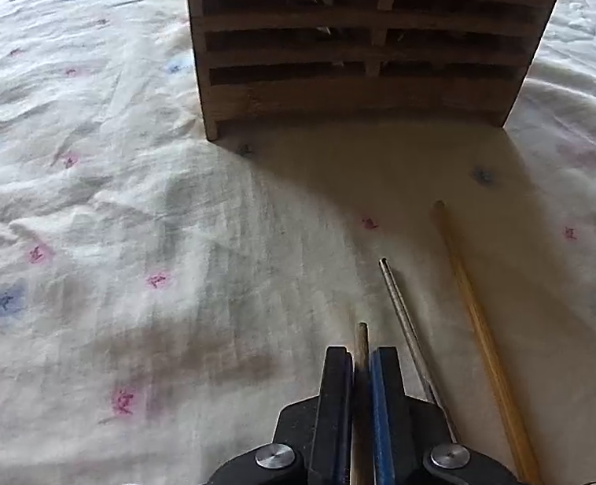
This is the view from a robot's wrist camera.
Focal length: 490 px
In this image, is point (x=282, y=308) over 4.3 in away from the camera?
yep
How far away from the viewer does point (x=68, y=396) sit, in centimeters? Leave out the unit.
14.1
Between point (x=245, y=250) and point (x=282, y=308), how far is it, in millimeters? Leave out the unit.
27
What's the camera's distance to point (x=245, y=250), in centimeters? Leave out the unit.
17.7
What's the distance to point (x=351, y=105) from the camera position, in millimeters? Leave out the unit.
211
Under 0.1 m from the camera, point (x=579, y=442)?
nope
